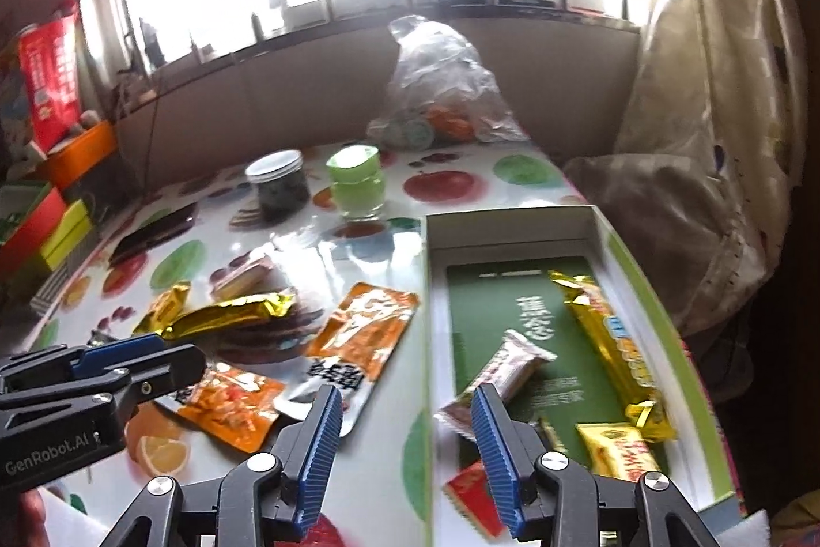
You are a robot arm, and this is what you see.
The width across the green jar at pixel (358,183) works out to 5.4 centimetres.
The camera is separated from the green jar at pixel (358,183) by 33.6 centimetres.
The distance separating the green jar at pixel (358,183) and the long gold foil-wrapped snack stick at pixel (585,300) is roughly 23.7 centimetres.
